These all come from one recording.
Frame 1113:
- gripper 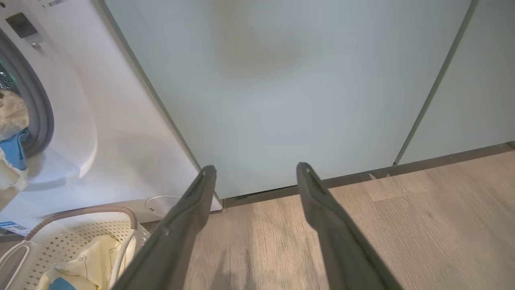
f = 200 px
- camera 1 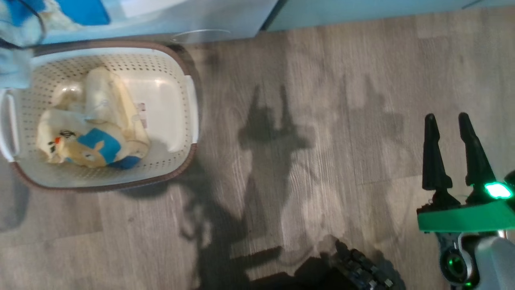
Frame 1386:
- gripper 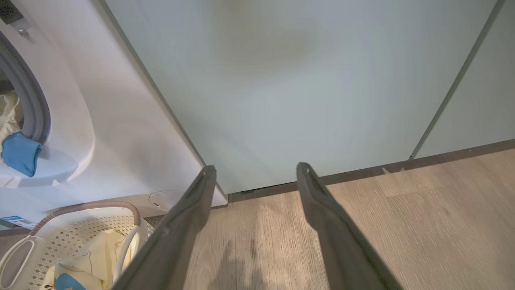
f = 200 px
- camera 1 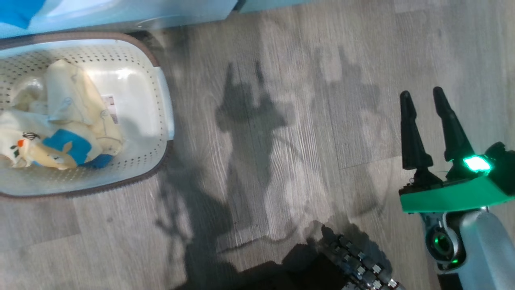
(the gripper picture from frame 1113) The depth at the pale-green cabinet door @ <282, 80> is 10.7 in.
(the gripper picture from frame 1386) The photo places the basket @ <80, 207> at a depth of 16.9 in.
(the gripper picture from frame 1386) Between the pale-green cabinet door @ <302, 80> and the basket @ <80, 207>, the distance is 21.3 in.
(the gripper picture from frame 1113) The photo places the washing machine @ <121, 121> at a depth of 11.2 in.
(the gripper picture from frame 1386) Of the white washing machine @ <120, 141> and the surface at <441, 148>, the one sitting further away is the surface at <441, 148>.
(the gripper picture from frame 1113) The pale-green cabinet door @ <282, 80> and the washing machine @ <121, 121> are 9.5 in apart.
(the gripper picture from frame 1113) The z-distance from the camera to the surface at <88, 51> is 8.4 in.
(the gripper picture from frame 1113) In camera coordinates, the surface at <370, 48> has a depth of 9.9 in.
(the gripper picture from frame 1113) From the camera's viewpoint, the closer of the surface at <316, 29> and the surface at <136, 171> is the surface at <316, 29>.
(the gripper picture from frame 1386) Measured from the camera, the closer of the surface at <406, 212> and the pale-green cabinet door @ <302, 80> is the pale-green cabinet door @ <302, 80>.
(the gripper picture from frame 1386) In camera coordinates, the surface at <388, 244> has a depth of 16.2 in.
